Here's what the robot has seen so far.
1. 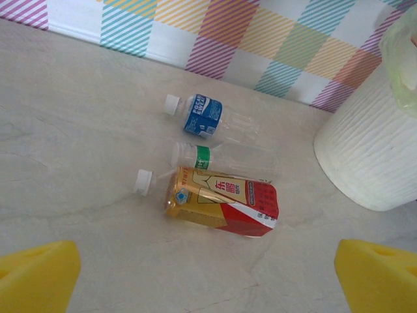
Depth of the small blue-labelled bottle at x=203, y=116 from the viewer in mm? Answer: 397
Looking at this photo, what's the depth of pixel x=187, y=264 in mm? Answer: 306
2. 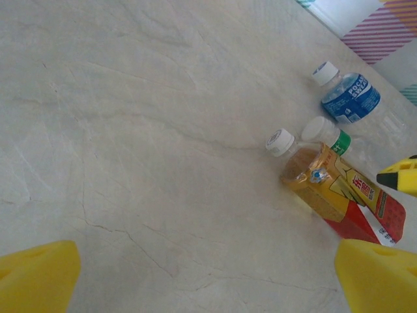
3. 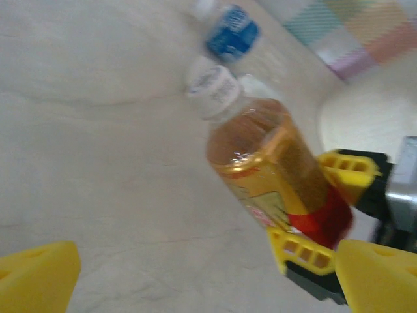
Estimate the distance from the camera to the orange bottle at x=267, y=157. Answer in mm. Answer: 154
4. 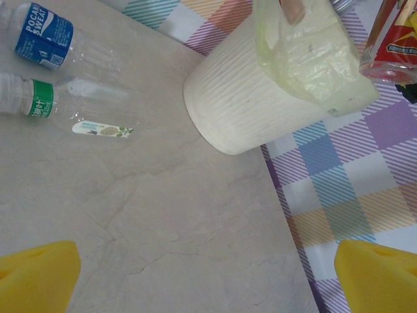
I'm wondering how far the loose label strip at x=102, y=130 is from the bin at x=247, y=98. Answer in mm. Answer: 246
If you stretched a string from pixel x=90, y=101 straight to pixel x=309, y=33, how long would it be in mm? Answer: 310
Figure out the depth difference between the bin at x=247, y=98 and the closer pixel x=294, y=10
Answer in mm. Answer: 78
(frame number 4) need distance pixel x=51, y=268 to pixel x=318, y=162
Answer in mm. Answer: 703
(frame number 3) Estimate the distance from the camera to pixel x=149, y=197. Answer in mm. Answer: 259
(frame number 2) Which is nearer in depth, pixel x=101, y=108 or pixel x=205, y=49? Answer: pixel x=101, y=108
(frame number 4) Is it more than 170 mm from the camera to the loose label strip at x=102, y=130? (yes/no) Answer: Yes.
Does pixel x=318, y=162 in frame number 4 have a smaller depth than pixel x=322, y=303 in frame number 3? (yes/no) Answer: No.
